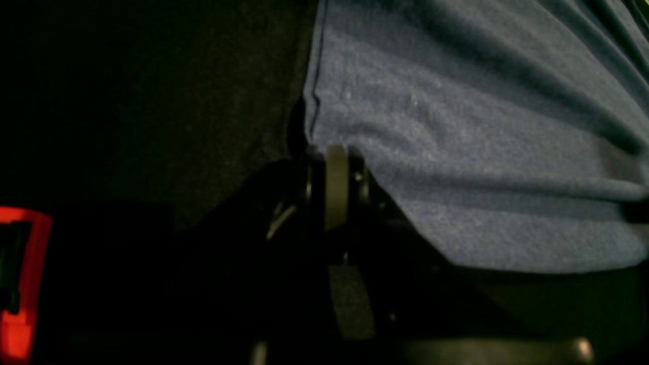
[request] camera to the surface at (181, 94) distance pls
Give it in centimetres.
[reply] Around 12.4 cm.
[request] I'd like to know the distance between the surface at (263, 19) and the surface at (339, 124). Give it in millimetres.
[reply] Around 74 mm.
